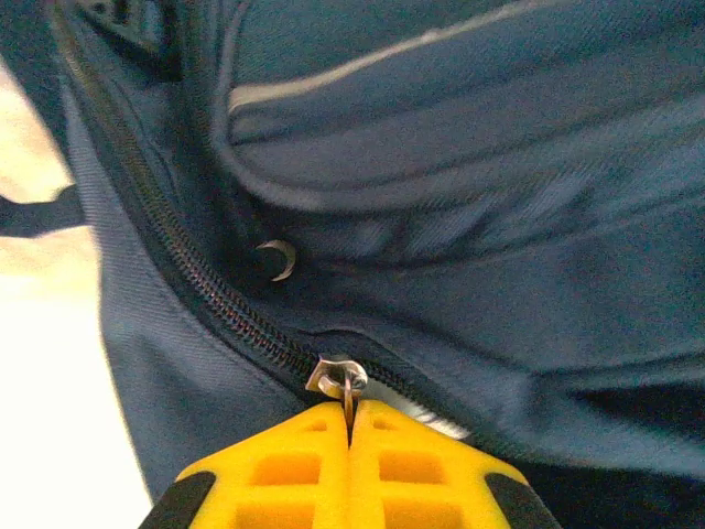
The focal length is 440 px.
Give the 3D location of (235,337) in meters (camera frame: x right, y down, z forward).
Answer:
(-0.024, 0.015, 0.093)

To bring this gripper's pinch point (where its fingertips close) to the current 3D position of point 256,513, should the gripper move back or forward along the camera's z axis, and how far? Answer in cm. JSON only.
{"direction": "back", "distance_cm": 3.4}

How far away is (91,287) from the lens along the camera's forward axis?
0.730 feet

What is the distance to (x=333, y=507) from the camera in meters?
0.056

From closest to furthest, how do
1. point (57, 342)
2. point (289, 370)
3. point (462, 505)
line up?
point (462, 505) < point (289, 370) < point (57, 342)

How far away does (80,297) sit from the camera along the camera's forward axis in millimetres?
220

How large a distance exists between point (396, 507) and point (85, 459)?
210mm

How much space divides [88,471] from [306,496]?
0.667 feet

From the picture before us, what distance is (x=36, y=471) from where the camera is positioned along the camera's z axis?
203 mm

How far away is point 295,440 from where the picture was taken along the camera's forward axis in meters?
0.074

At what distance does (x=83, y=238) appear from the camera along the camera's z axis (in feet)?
0.738

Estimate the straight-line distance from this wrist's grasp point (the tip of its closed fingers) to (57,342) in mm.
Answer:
188

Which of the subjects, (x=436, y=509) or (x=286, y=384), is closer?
(x=436, y=509)

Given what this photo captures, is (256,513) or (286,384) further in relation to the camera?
(286,384)

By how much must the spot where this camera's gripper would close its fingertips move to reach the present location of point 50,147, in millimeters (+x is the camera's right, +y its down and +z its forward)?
(-157, -98, 133)

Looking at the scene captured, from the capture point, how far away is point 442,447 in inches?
2.80

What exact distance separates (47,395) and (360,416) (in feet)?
0.650

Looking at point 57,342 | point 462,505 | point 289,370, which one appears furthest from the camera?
point 57,342

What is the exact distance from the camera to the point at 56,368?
212mm

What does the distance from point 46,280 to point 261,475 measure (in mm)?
204

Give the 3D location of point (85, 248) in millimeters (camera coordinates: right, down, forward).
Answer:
(-136, -10, 225)

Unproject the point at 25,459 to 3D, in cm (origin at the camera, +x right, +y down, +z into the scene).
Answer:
(-15.1, 9.0, 20.3)

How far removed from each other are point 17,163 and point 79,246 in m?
0.053

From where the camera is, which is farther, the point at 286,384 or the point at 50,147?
the point at 50,147

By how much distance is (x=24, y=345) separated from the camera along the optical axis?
21.0 centimetres

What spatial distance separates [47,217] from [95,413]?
0.103m
